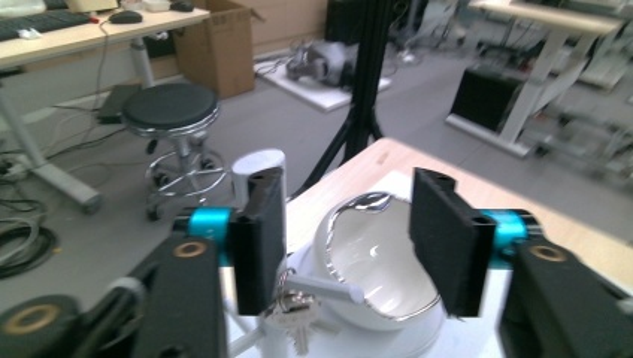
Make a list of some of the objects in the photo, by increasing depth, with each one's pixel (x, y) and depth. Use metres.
silver key: [293, 313]; 0.163 m
white bowl: [363, 240]; 0.352 m
white desk: [608, 255]; 0.459 m
black round stool: [178, 114]; 1.065 m
black keyboard: [48, 21]; 1.101 m
black computer mouse: [124, 17]; 1.215 m
white desk: [20, 94]; 1.356 m
black tripod stand: [360, 123]; 1.394 m
white desk: [539, 90]; 1.611 m
cardboard box: [217, 54]; 1.961 m

